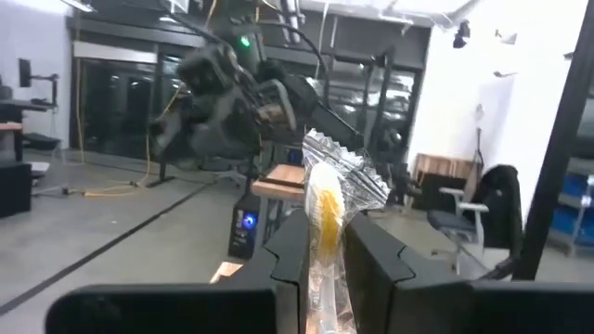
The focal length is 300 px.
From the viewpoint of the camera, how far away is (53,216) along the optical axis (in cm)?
294.1

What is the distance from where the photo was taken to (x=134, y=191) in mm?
3988

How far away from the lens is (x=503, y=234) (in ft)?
8.770

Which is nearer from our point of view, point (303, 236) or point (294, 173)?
point (303, 236)

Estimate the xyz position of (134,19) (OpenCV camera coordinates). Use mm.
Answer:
(-2526, -2313, 4561)

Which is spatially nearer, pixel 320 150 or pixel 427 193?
pixel 320 150

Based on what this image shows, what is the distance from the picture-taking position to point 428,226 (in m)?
4.319

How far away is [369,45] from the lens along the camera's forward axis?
4.875m

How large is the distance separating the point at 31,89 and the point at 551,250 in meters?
7.133

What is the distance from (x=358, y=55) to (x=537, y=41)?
2342 millimetres

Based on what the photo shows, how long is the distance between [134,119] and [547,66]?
5882 millimetres

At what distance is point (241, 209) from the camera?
8.742 feet

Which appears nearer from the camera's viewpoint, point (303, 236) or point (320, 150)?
point (303, 236)

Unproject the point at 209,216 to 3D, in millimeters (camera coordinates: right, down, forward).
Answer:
(-1064, 555, 3565)

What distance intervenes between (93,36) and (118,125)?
137.1cm

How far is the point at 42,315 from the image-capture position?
5.624ft

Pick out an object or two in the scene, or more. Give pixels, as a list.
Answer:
- wrapper (345, 172)

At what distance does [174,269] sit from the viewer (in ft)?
7.840
